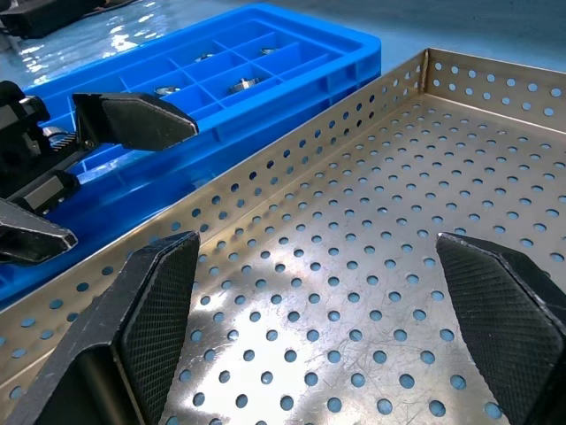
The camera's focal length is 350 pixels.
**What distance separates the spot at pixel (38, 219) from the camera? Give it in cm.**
11.6 centimeters, roughly.

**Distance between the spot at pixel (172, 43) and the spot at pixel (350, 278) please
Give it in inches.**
That's roughly 12.6 inches.

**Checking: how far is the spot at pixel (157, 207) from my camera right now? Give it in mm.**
About 226 millimeters.

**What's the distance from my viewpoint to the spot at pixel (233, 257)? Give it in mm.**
Approximately 215 millimeters.

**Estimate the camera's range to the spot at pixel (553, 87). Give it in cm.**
Estimated at 22.5 centimeters.

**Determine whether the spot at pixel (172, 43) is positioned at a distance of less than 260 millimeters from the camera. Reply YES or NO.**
NO

